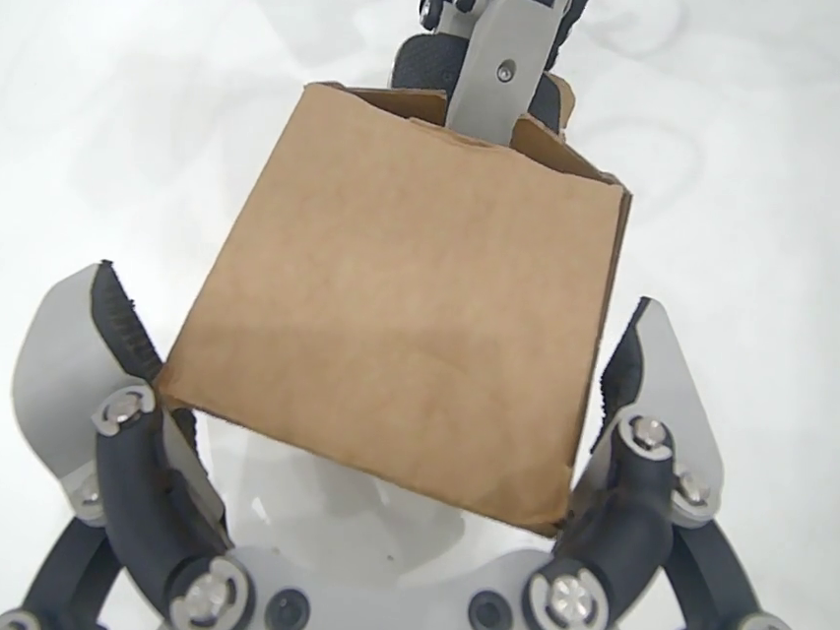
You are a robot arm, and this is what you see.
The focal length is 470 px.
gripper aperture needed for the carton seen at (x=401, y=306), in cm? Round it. about 8 centimeters
